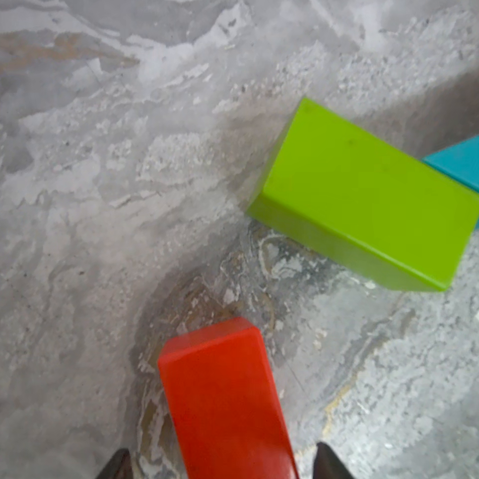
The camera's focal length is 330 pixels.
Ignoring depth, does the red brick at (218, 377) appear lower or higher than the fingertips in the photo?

Higher.

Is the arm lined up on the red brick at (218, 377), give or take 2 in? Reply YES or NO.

YES.

